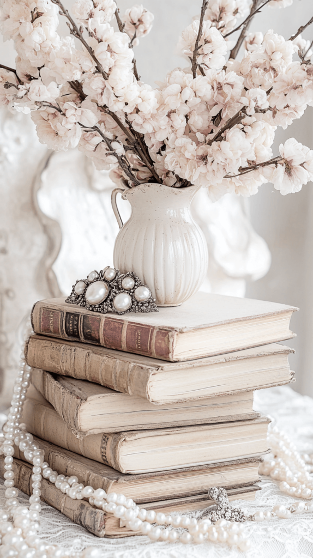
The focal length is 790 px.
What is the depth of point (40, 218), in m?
0.909
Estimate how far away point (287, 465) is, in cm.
75.2
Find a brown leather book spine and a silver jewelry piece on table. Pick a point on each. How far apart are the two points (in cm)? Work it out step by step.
Brown leather book spine: at (103, 331), depth ≈ 64.2 cm
Silver jewelry piece on table: at (112, 292), depth ≈ 66.0 cm
Offset in the image plane ≈ 3.2 cm
Depth offset = 66.0 − 64.2 = 1.8 cm
Distance = √(offset in the image plane² + depth offset²) = √(3.2² + 1.8²) = 3.7 cm
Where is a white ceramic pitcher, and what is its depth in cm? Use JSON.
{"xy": [162, 241], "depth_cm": 68.0}
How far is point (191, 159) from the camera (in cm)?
63.5
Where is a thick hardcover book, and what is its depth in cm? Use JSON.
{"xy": [164, 373], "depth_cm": 60.1}
